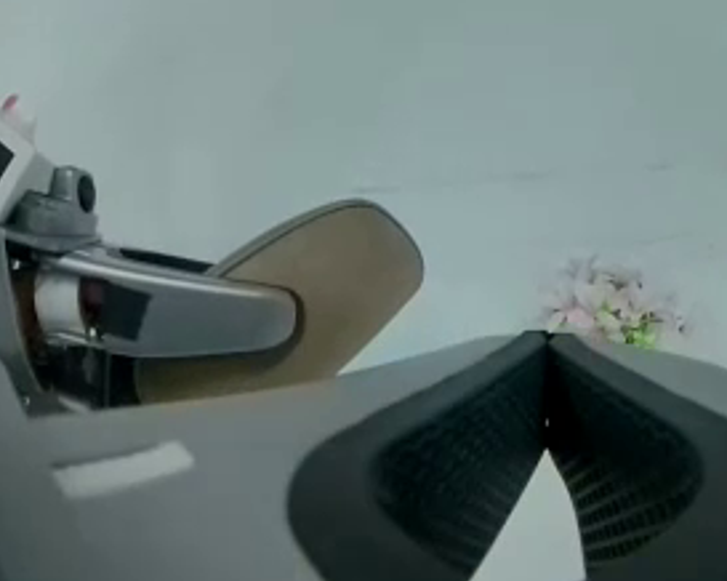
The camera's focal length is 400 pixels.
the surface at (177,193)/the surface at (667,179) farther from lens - The surface at (177,193).
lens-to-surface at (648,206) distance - 45.4 centimeters.
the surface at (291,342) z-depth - 20.0 centimeters.
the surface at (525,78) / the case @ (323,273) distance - 46.6 centimeters.
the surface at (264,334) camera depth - 18.6 centimeters.
